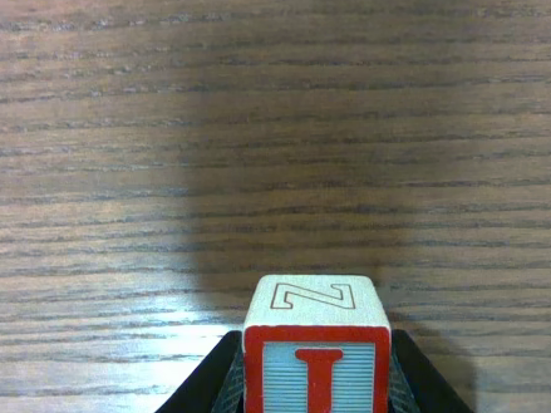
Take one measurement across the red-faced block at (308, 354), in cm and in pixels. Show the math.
Real span ≈ 2.9 cm
Endpoints: (245, 354), (389, 354)
Span in the image = 389 - 245 = 144 px
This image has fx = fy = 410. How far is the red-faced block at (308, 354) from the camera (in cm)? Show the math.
Depth = focal length · real span / span in the image = 410 · 2.9 / 144 = 8.3 cm
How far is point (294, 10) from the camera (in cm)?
10.2
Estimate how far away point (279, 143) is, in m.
0.11
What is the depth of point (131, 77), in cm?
10.4
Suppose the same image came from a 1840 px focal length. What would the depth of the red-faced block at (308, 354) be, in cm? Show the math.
Depth = focal length · real span / span in the image = 1840 · 2.9 / 144 = 37.1 cm
